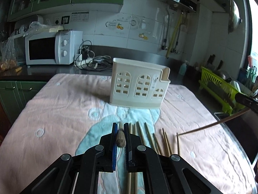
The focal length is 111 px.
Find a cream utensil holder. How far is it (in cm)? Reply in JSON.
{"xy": [139, 86], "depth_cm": 33.2}
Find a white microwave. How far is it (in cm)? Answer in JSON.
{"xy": [49, 47], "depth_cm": 60.0}
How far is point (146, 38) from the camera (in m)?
0.971
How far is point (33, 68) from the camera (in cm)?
60.9
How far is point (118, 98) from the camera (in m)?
0.357
